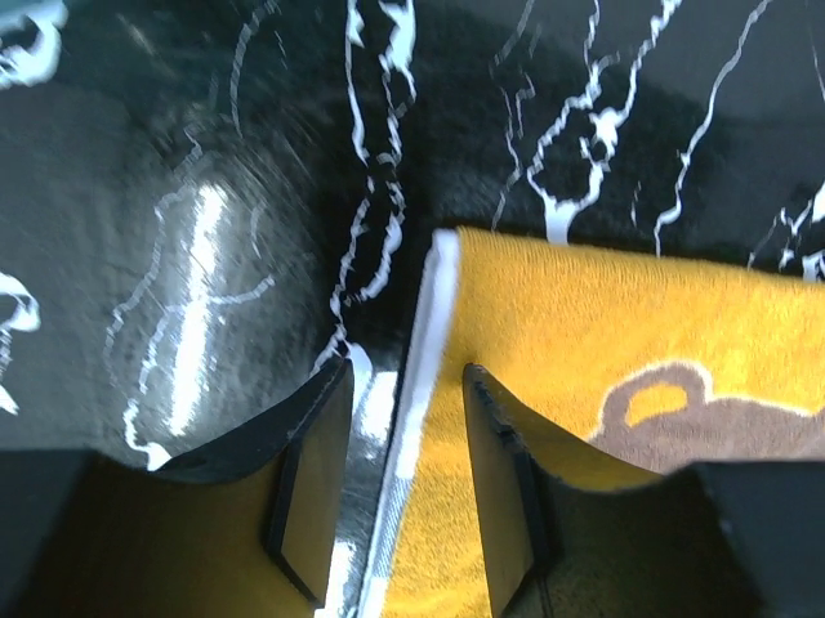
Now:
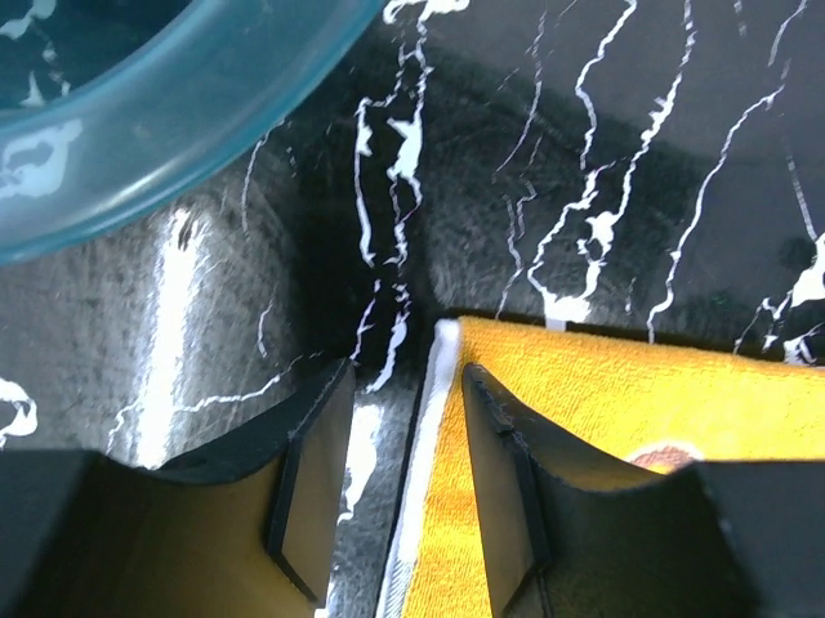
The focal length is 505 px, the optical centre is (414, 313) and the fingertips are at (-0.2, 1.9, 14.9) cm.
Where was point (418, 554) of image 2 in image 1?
[415, 470]
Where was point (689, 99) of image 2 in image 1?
out of view
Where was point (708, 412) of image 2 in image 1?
[716, 326]
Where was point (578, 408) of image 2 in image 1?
[589, 328]
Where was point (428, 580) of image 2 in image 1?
[426, 496]
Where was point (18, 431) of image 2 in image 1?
[21, 327]
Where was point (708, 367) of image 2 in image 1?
[720, 281]
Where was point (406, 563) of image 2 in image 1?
[403, 479]
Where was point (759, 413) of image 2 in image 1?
[772, 329]
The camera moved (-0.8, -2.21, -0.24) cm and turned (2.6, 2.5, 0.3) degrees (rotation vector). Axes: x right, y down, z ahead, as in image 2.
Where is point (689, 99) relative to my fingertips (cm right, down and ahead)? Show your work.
Match in image 1: out of view, so can't triangulate
Depth by eye ~ 14.9 cm
Right of the camera = (x - centre x) * depth / focal length = (689 - 414) * 14.9 / 505 = 8.1 cm
Down from the camera = (y - centre y) * depth / focal length = (99 - 313) * 14.9 / 505 = -6.3 cm
From the fingertips = (right, down, depth) - fingertips = (8.1, -6.3, 14.9) - (-0.2, 1.9, 14.9) = (8.3, -8.2, 0.0) cm
Would the fingertips close on that exact spot? no
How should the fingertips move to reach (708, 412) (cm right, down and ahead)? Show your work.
Match in image 1: (716, 326)
Lens distortion: small
With the camera's turn undone = (716, 326) rotated by (-2.6, -2.5, -0.3) degrees = (688, 347)
Disparity in y = 347 - 412 = -65 px
Pixels from centre = 347 - 313 = 34 px
Depth = (focal length * move down - pixels from centre * move ahead) / disparity = (505 * (-2.21) - 34 * (-0.24)) / (-65) = (-1116.05 - (-8.16)) / (-65) = -1107.89 / (-65) = 17.0 cm
Right of the camera ~ 10.0 cm
Down from the camera ~ 3.4 cm
From the fingertips = (right, down, depth) - fingertips = (10.0, 3.4, 17.0) - (-0.2, 1.9, 14.9) = (10.2, 1.5, 2.1) cm
Would the fingertips close on that exact spot? no
